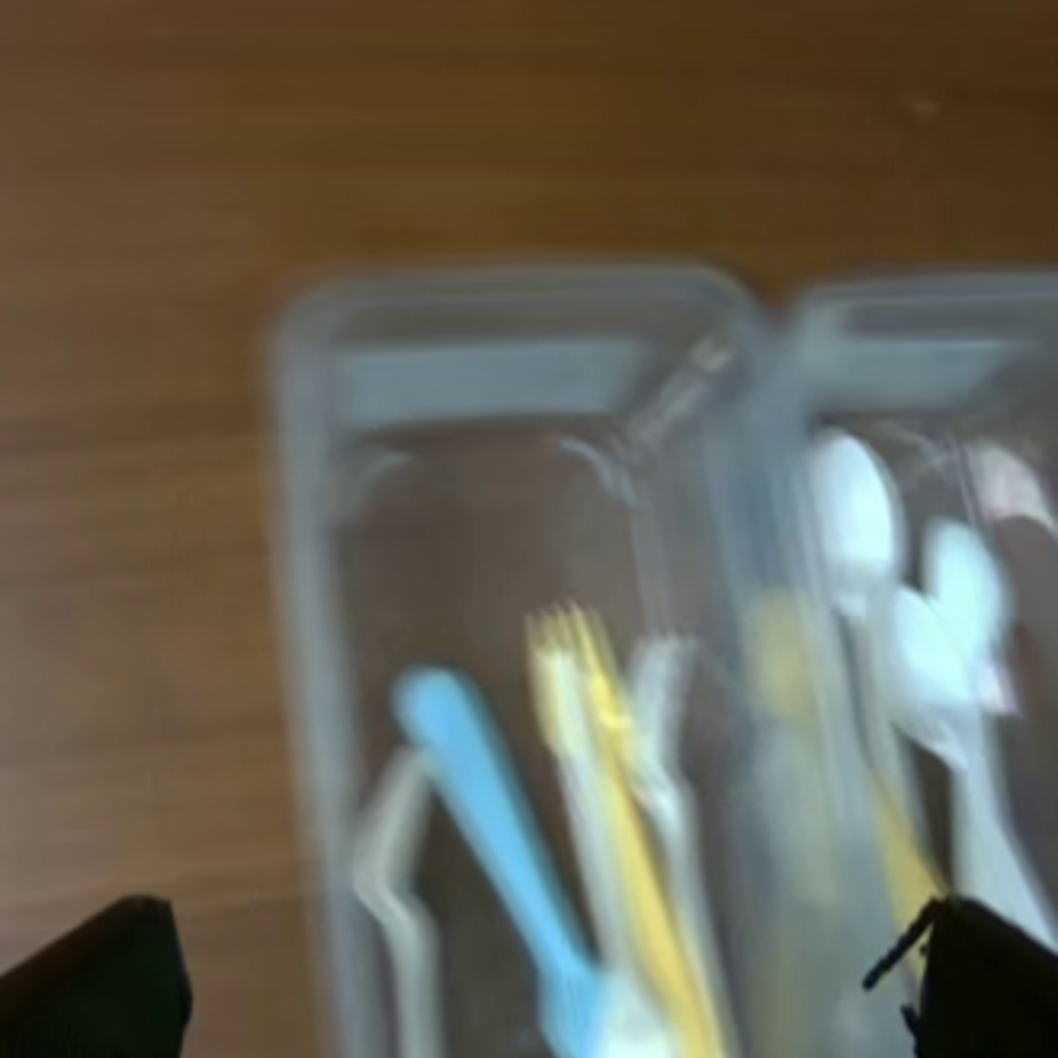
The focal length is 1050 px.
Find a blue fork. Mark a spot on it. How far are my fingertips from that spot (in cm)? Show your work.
Where the fingertips would meet: at (543, 947), depth ≈ 9.5 cm
Blue fork: at (440, 706), depth ≈ 34.3 cm
Forward = object depth - fingertip depth = 34.3 - 9.5 = 24.8 cm
Right of the fingertips ≈ -3.6 cm
Down from the fingertips ≈ 0.8 cm
Straight-line distance = sqrt(forward^2 + right^2 + down^2) = sqrt(24.8^2 + (-3.6)^2 + 0.8^2) = 25.1 cm
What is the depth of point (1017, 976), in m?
0.078
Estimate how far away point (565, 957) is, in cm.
33.6
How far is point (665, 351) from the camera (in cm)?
29.9
